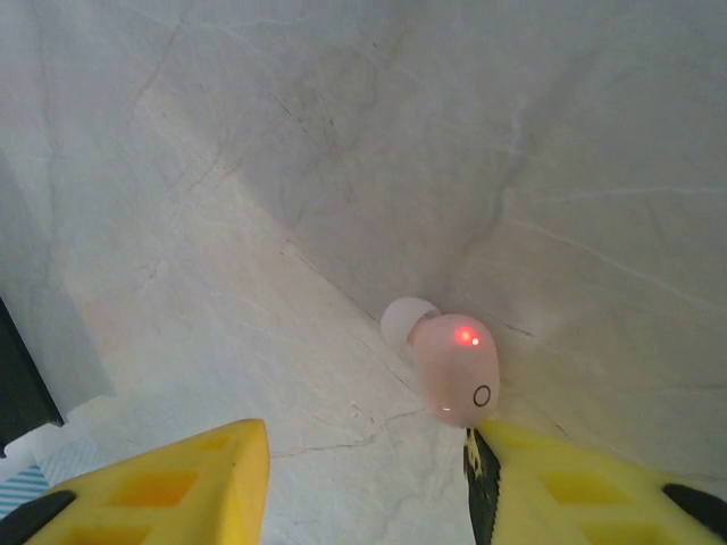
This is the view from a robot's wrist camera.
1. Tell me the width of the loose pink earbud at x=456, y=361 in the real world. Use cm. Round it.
2 cm
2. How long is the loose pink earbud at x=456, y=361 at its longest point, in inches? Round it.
1 in
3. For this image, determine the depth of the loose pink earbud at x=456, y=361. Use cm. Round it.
8 cm
